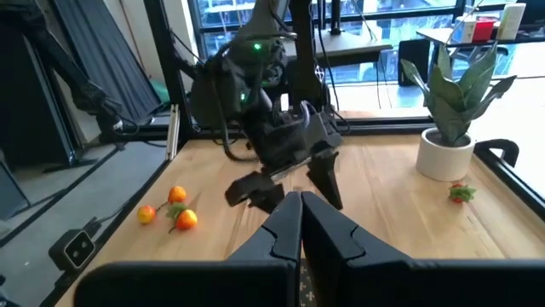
What's the depth of point (80,136) in this frame? A rough figure will do.
261 centimeters.
Looking at this photo, what's the depth of point (57,211)? A rough figure will do.
186 centimeters.
For this image, determine the depth of point (390,58). A rough figure will do.
347 centimeters.
Of the two, point (115,225) and point (403,21), which one is farther back?
Point (403,21).
Measure point (57,211) to point (72,188), straight line. A rough figure will do.
28 centimeters.
If you stretched a string from point (80,136) straight to point (115,225), how long would it be? A rough figure will do.
266 centimeters.
I need the actual distance from point (146,229) to point (403,21), not the on-screen one. A rough figure will do.
368 centimeters.
